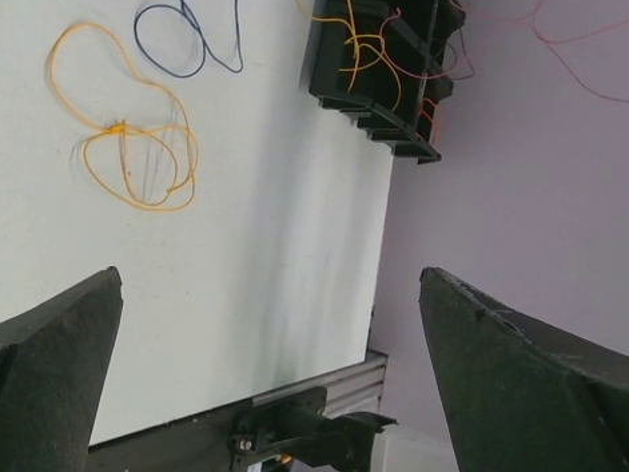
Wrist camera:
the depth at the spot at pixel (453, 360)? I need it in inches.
4.9
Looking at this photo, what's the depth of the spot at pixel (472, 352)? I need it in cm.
11.3
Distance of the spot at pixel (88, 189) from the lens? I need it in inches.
16.6
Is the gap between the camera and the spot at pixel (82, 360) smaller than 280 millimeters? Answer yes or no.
yes
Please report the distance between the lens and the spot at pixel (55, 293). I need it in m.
0.411
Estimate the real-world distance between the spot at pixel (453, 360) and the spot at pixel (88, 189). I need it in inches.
14.8
